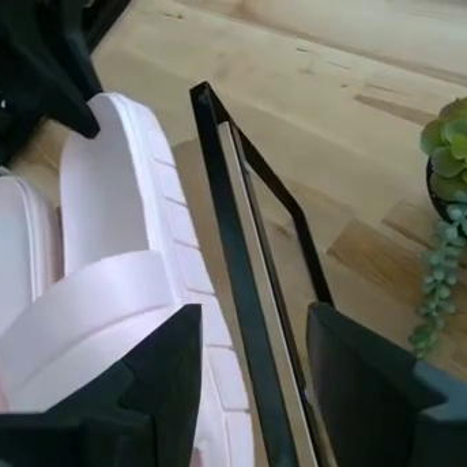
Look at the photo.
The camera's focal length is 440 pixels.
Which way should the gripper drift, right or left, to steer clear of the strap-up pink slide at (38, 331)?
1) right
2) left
1)
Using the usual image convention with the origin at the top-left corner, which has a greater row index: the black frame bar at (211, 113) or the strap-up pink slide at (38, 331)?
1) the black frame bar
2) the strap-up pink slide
2)
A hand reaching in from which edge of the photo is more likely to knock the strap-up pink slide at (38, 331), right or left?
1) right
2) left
2)
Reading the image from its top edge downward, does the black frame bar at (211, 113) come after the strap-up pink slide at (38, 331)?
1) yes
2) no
2)
